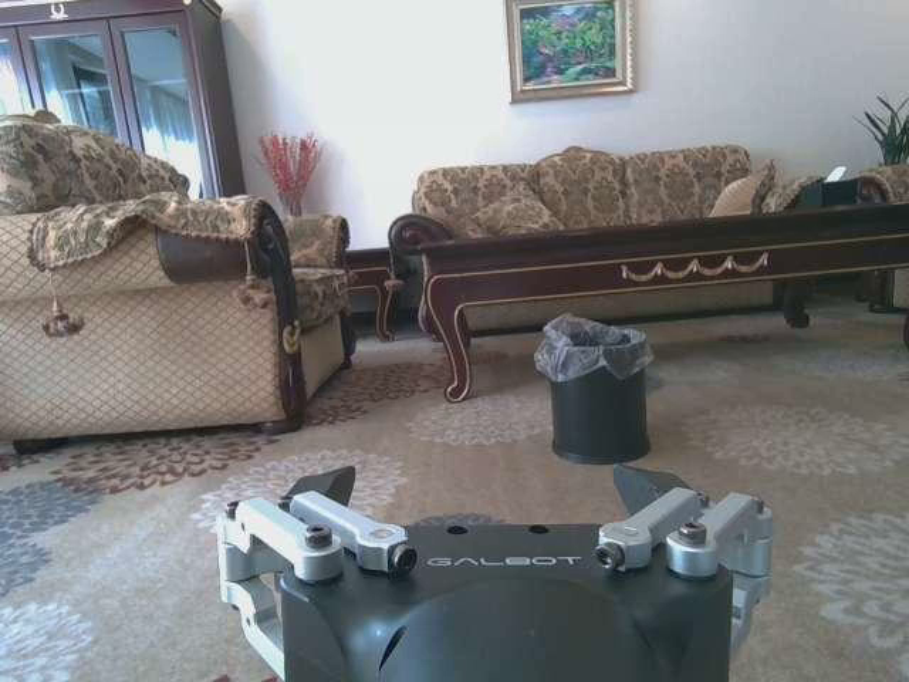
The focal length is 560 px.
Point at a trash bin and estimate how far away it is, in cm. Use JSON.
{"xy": [594, 363], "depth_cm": 117.6}
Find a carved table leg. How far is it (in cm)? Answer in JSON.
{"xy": [800, 297], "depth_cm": 249.0}
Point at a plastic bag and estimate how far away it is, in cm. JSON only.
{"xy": [565, 347], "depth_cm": 122.2}
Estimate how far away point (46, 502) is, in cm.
127.8
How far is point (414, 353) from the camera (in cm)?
271.9
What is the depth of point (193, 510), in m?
1.172
